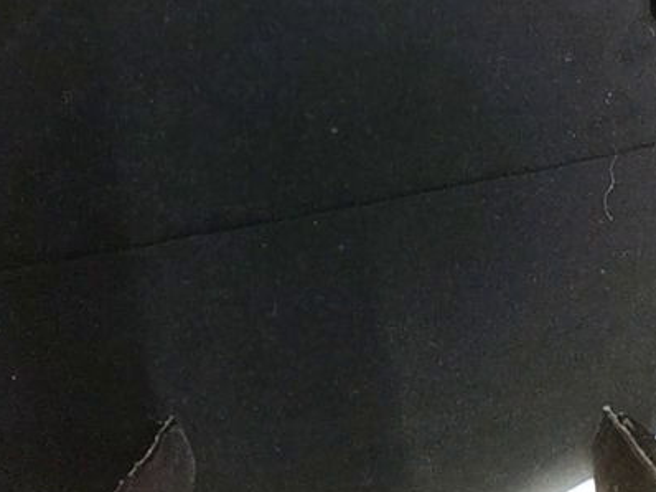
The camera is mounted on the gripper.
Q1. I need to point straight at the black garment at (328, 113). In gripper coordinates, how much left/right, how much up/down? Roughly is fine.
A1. 2 centimeters left, 3 centimeters up

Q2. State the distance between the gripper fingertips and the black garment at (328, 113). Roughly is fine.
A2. 11 centimeters

